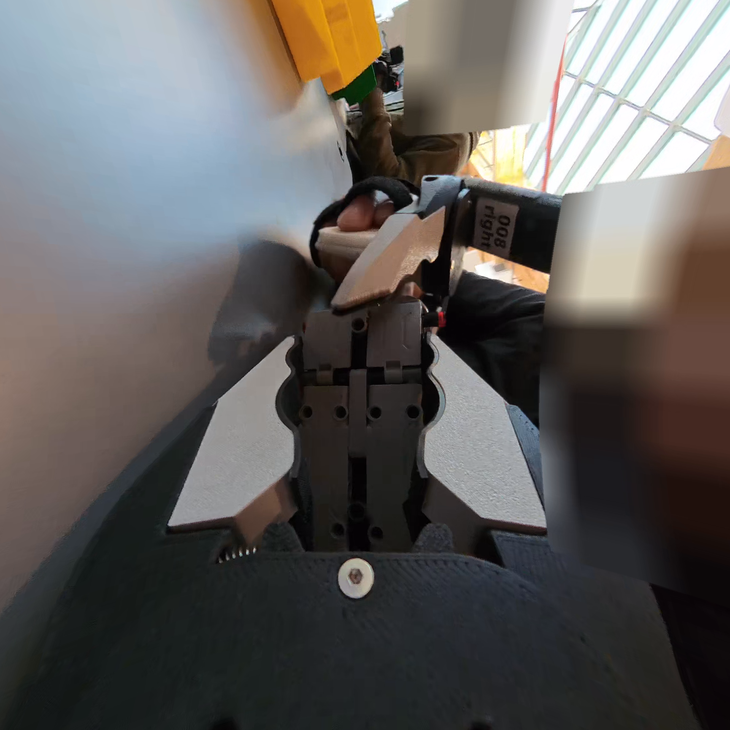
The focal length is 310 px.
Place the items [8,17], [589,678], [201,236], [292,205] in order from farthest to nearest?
[292,205]
[201,236]
[8,17]
[589,678]

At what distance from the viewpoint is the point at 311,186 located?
317 mm

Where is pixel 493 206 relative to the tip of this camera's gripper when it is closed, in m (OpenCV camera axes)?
(0.087, -0.093, 0.054)

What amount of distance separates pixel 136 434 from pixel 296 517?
0.061 m

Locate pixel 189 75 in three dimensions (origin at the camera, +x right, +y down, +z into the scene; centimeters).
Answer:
(-8.3, -13.8, 14.6)

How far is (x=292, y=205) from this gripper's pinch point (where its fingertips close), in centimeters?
15.8

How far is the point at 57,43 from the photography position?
3.35 inches

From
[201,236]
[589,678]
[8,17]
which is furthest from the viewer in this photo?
[201,236]

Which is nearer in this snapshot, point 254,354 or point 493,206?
point 254,354

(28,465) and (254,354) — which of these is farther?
(254,354)

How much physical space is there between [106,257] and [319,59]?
0.433 m

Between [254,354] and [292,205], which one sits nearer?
[254,354]

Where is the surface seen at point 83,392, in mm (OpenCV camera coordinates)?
(-66, 6, 72)

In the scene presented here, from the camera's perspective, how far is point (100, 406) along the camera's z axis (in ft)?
0.245

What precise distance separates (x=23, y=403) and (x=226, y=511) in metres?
0.046

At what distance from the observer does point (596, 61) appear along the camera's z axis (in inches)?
195.61

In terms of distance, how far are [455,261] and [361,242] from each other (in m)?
0.094

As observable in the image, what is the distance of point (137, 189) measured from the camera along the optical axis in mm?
101

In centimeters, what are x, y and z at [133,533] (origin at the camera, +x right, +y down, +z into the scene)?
(-4.6, 3.3, 6.0)

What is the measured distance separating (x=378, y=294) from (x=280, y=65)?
1.102 feet

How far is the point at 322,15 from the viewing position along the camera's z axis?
0.334 meters

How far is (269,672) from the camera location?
41mm

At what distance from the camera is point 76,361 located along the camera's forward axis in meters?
0.072

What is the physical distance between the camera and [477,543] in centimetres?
6.4

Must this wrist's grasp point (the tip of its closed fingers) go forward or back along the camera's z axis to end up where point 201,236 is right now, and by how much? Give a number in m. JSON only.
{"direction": "back", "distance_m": 0.026}

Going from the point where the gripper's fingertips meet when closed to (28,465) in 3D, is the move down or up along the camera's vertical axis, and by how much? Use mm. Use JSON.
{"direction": "down", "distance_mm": 34}

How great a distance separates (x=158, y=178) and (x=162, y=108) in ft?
0.119
